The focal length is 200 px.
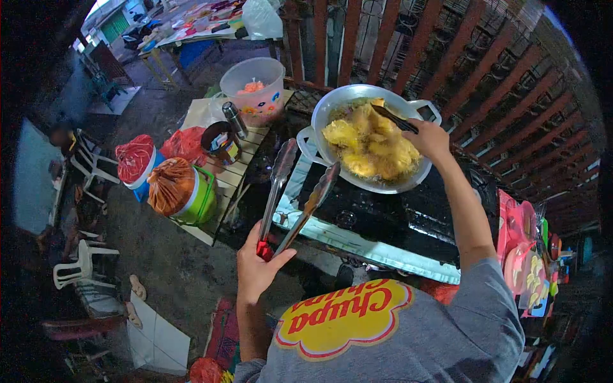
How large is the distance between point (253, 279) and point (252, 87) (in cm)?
94.6

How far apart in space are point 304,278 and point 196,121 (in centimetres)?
117.3

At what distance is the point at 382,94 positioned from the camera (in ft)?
1.621

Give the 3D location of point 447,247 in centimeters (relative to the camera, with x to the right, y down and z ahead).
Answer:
(41.8, 15.3, 49.7)

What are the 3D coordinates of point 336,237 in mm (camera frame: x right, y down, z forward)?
(68, 119, 587)

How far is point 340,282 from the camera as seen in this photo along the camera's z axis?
1.188m

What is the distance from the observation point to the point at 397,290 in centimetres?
25.3

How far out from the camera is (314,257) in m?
1.232

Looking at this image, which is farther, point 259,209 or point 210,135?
point 259,209

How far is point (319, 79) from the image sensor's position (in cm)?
114.7

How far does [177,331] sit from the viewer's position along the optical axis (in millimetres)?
1051

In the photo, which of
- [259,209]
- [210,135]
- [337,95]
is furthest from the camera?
[259,209]

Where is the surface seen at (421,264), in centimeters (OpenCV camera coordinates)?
(35.4, 21.7, 55.1)

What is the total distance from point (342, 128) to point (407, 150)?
183mm

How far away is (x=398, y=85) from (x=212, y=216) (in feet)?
4.361

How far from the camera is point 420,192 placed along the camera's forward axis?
0.495 metres

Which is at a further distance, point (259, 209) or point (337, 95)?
point (259, 209)

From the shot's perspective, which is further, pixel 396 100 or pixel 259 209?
pixel 259 209

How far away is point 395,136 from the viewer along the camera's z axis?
475 mm

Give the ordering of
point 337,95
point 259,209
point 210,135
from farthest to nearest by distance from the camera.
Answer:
point 259,209 → point 210,135 → point 337,95

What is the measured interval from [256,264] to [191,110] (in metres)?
1.127

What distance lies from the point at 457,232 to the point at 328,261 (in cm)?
102.8

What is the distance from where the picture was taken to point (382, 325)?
0.196m
